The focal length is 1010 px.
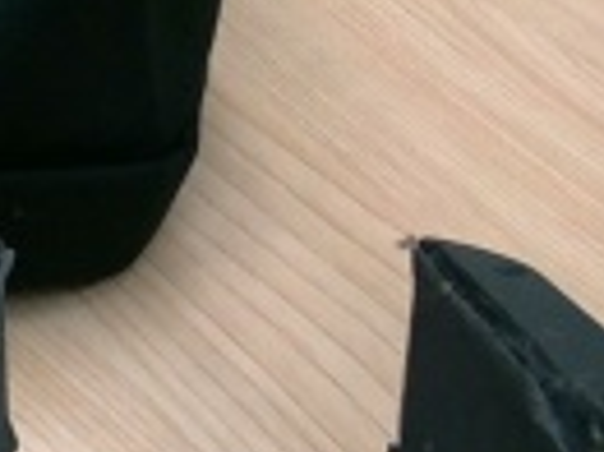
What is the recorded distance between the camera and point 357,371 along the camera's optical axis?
0.747ft

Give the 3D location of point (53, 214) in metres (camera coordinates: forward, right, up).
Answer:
(0.210, -0.054, 0.003)

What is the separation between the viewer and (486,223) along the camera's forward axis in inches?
10.52

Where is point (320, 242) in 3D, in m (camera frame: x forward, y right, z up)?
(0.252, 0.004, -0.004)

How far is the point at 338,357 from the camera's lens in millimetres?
230

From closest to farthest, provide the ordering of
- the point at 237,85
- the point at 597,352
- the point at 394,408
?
the point at 597,352
the point at 394,408
the point at 237,85

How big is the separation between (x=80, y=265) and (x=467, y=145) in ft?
0.39

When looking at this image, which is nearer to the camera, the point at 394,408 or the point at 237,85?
the point at 394,408

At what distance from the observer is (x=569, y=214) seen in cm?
27.4

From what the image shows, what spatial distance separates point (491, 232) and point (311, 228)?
4.6cm

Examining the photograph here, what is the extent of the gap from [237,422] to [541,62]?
0.16 metres

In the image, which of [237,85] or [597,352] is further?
[237,85]

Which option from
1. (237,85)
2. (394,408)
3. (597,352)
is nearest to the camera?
(597,352)

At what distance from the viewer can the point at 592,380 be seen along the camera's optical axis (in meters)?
0.08

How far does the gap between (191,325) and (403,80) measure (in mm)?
112

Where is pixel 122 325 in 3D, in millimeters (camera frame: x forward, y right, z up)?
(224, -41, -23)

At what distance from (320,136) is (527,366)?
0.20 metres

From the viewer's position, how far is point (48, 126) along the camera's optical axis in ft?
0.66

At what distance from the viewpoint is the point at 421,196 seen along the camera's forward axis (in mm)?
270

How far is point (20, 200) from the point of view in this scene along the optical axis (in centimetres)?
20.5

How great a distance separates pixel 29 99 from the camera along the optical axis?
0.646 feet

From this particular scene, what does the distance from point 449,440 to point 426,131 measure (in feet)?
0.65
